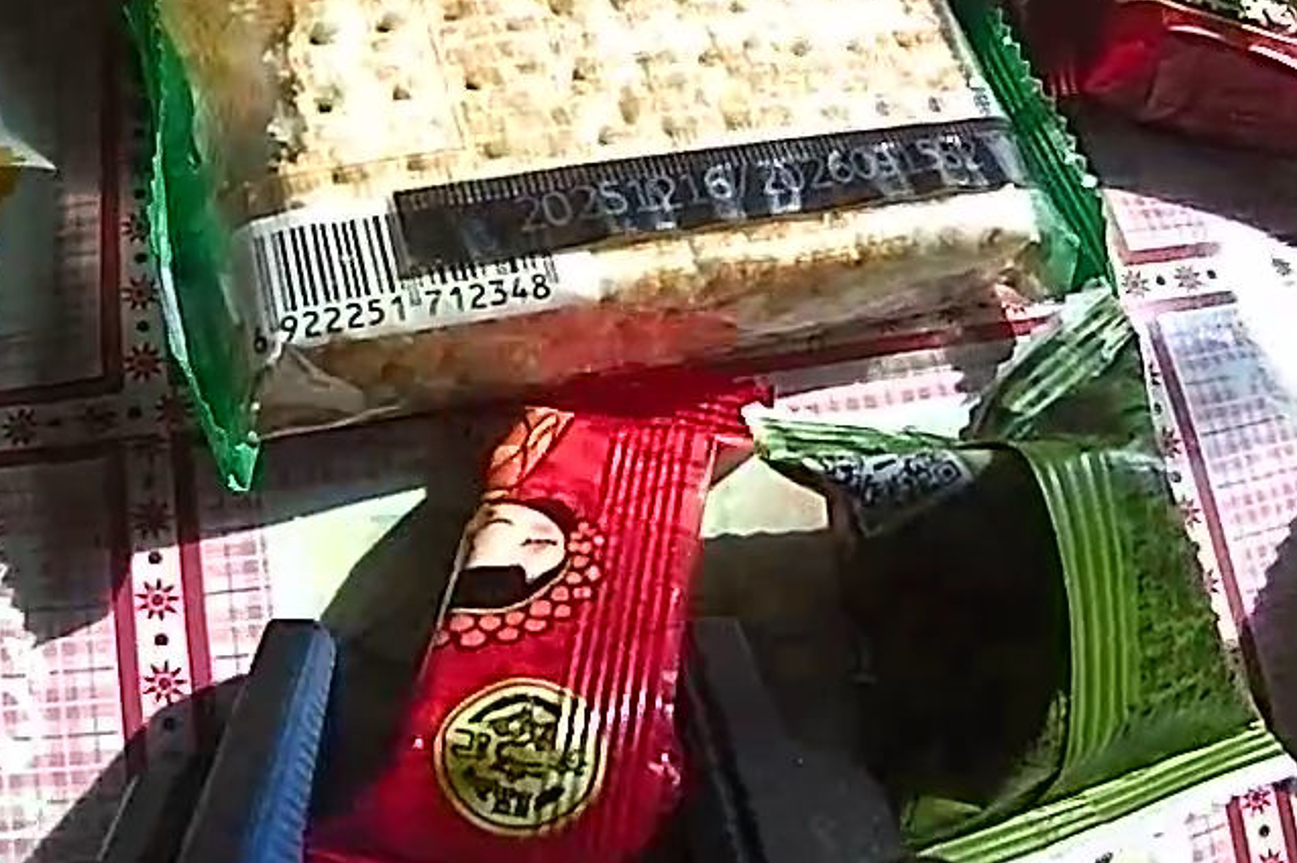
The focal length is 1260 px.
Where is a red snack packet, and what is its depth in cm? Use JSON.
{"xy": [526, 784], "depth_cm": 9.9}
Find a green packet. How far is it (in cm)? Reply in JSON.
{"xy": [1057, 682], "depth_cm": 10.4}
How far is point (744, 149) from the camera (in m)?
0.14
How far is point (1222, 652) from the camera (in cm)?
10.9
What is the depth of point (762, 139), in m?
0.14
